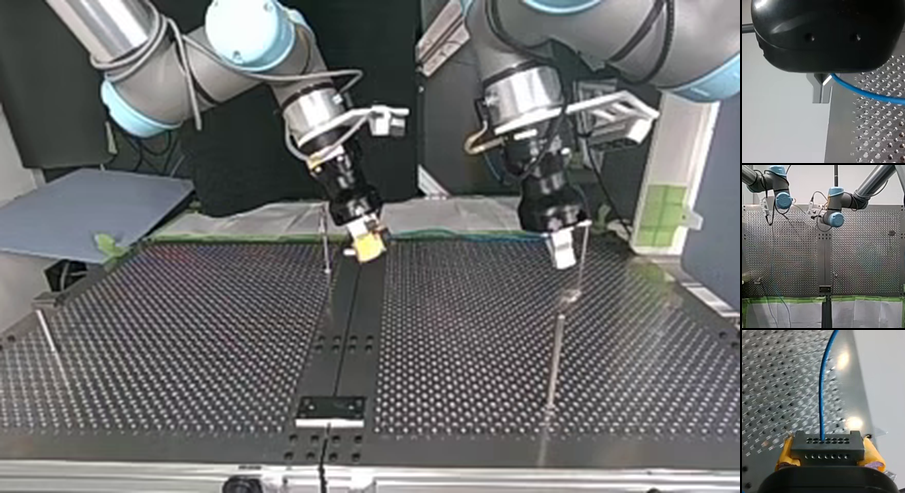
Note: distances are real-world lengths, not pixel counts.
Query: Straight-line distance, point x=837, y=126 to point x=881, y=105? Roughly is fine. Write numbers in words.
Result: Nine centimetres
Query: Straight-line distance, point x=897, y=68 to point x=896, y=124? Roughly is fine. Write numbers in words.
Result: Twelve centimetres
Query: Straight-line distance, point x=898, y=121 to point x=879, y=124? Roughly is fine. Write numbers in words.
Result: Three centimetres
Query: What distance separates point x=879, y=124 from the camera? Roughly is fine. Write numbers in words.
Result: Thirty-nine centimetres
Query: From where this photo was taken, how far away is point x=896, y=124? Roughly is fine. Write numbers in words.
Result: Thirty-nine centimetres
